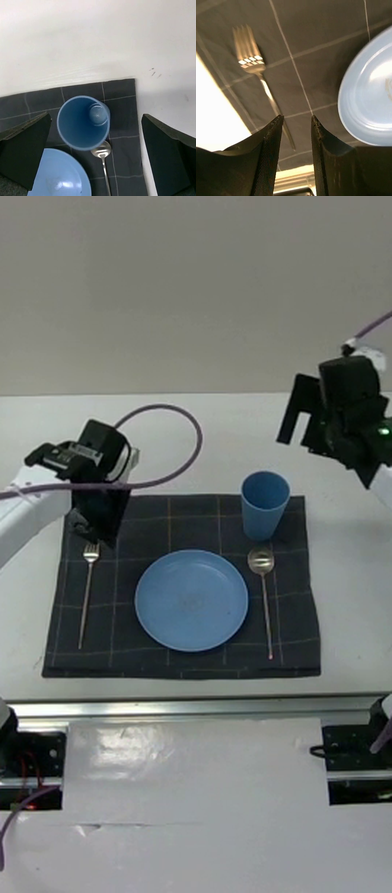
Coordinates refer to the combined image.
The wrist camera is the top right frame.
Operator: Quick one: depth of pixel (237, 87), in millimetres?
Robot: 234 millimetres
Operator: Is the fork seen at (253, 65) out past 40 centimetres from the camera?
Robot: no
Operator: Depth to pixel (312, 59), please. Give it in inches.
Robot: 8.2 inches
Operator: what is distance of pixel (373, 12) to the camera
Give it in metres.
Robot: 0.177 metres
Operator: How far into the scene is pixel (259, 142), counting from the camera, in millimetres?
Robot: 86 millimetres
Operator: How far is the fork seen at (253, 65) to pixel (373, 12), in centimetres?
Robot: 15.6 centimetres
